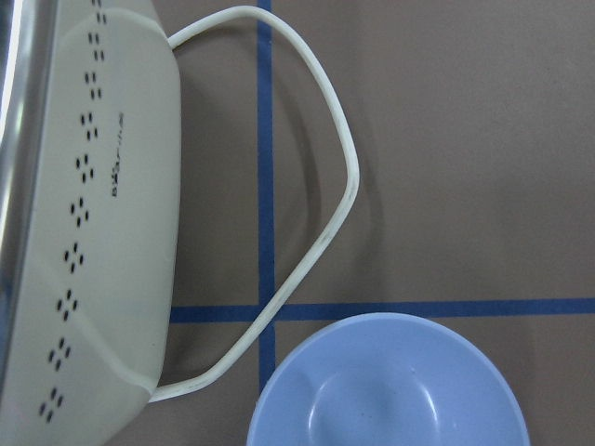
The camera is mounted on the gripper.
What distance separates the point at <540, 279> from the camera (cm)? -> It's 28.0 cm away.
between the point at <396, 320> and the point at <323, 135> which is further from camera -> the point at <323, 135>
Give me the direct distance from the point at <199, 63> to the point at <396, 320>. Answer in cm. -> It comes to 21.2 cm.
Guess how far the point at <442, 163> is from the lens. Answer in cm. -> About 29.1 cm.
